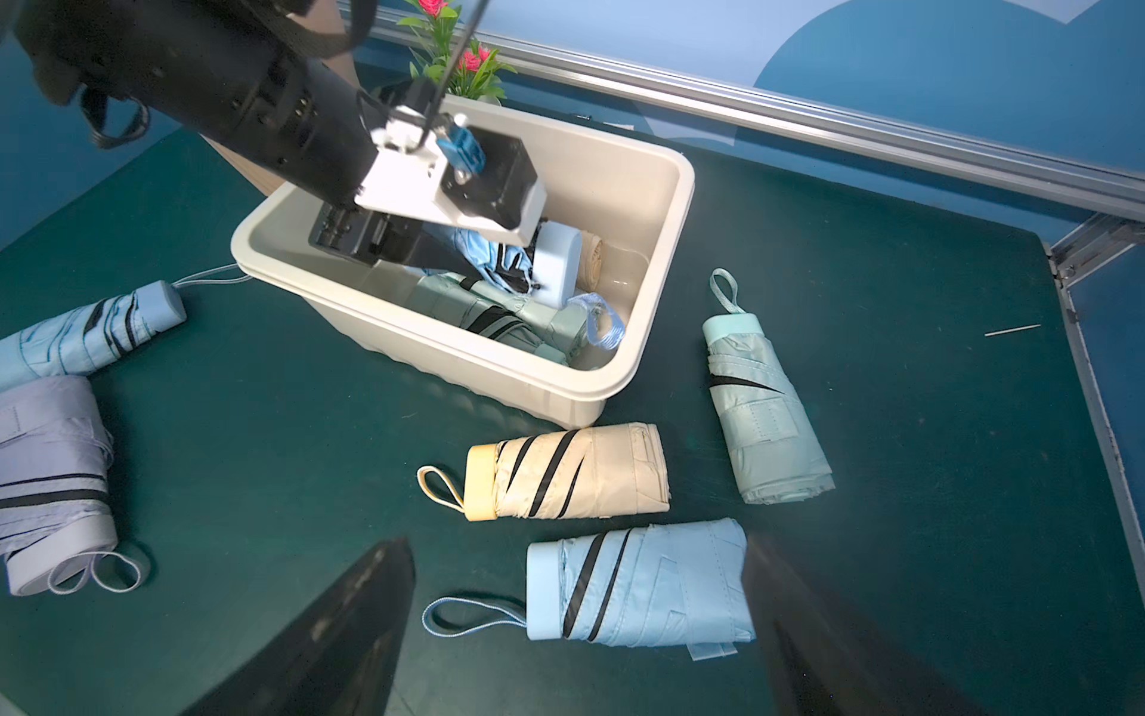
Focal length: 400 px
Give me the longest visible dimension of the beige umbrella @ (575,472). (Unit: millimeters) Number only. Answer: 204
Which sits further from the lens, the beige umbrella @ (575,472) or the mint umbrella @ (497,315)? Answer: mint umbrella
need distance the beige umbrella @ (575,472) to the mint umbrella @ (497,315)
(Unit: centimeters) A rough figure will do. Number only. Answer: 14
